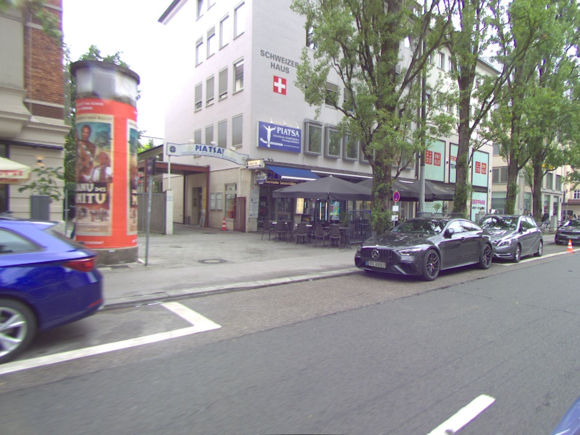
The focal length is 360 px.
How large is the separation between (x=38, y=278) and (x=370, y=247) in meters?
6.47

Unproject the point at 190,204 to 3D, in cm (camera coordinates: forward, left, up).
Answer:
(2603, 709, 92)

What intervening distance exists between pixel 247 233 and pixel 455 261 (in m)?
11.5

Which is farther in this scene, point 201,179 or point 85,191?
point 201,179

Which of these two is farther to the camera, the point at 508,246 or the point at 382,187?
the point at 382,187

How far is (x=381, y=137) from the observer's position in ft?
39.1

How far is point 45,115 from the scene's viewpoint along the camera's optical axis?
46.0ft

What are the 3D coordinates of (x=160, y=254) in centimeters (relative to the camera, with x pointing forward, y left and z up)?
(1107, 389, -106)

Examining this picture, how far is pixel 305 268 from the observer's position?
933 cm

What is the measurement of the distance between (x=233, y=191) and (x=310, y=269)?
504 inches

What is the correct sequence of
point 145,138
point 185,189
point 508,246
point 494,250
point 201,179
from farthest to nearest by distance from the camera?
1. point 145,138
2. point 185,189
3. point 201,179
4. point 508,246
5. point 494,250

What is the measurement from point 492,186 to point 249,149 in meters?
39.3

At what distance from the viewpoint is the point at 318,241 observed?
15878 millimetres

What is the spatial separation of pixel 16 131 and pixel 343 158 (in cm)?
1710

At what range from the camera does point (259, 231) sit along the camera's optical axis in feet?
65.8

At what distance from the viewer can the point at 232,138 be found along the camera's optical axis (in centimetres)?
2112

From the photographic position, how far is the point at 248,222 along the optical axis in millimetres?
19650

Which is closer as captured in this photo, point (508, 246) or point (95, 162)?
point (95, 162)

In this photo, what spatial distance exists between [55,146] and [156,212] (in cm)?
528

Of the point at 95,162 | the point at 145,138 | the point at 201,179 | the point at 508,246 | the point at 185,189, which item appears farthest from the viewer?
the point at 145,138

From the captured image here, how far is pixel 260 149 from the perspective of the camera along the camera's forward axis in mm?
19836

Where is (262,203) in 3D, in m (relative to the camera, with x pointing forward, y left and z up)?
(20.96, 1.56, 0.80)

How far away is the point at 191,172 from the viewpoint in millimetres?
23949
